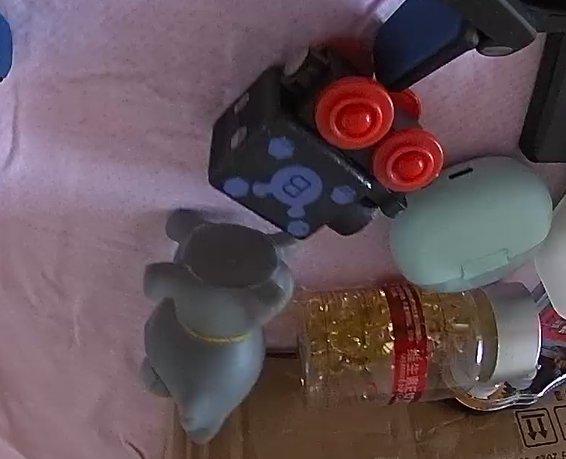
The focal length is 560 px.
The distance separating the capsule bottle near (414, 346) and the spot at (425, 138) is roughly three inches.
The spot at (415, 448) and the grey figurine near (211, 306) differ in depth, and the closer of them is the grey figurine near (211, 306).
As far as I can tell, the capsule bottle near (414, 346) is seven inches from the camera.
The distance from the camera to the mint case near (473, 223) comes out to seven inches.
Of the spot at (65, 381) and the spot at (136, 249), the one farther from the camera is the spot at (65, 381).
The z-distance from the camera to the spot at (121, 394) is ten inches.
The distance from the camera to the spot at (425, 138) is five inches.
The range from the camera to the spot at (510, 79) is six inches.
